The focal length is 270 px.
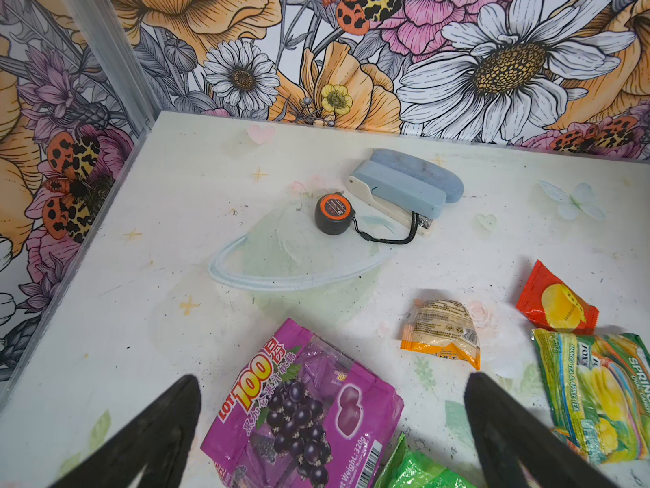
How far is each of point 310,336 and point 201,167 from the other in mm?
328

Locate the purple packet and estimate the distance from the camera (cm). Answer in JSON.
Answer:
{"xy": [304, 418], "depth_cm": 24.8}

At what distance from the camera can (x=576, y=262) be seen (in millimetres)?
418

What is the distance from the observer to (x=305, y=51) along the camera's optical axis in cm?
43.7

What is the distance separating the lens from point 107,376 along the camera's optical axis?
1.038 ft

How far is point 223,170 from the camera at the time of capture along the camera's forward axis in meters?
0.46

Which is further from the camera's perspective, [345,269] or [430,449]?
[345,269]

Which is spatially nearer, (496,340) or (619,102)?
(496,340)

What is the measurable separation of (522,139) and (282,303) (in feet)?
1.88

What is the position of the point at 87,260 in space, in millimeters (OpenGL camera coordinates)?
(-313, -20, -374)

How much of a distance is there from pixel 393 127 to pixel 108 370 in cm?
56.5

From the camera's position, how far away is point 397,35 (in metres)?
0.41

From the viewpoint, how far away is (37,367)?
31.6 cm

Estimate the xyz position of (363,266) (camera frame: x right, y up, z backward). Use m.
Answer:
(0.055, -0.030, -0.394)

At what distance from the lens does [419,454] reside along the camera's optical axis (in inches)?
10.69

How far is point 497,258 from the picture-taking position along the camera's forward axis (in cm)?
41.4

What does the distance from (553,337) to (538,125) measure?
1.312 feet

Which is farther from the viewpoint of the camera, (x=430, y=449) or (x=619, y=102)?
(x=619, y=102)
